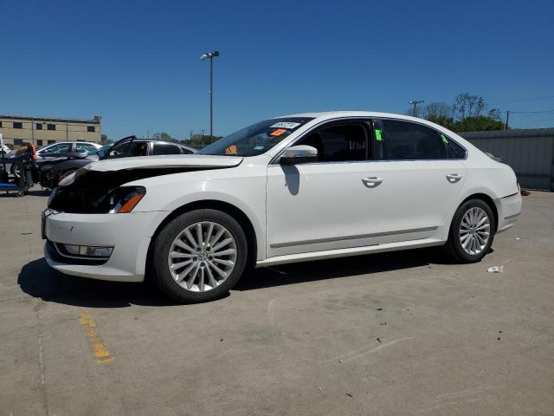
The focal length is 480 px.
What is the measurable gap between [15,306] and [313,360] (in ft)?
8.05

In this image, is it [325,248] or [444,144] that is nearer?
[325,248]

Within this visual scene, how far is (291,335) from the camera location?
3.35m

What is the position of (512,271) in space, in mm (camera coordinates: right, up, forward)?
(2533, -686, 5215)

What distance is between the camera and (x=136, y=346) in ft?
10.3

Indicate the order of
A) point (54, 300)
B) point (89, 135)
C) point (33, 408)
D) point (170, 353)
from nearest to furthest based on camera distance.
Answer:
point (33, 408)
point (170, 353)
point (54, 300)
point (89, 135)

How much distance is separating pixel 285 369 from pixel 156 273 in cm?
138

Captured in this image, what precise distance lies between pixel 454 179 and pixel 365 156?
112 centimetres

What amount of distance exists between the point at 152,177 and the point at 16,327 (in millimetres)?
1430

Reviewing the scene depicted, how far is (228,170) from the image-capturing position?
13.2ft

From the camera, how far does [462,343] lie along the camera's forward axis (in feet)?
10.7

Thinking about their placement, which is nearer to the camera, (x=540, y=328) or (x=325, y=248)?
(x=540, y=328)

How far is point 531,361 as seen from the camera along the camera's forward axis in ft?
9.88

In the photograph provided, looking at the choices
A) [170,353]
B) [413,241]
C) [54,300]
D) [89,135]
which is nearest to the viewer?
[170,353]

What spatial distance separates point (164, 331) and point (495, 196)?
405 cm

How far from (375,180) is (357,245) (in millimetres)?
646

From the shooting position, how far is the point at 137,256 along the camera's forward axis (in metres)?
3.66

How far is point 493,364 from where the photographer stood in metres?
2.96

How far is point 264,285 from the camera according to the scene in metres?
4.54

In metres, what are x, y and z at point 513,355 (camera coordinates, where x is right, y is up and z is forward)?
(1.52, -0.95, 3.10)

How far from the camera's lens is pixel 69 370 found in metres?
2.78

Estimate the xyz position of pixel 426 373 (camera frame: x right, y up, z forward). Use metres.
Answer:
(0.87, -0.97, 2.83)

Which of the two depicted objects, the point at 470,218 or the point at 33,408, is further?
the point at 470,218
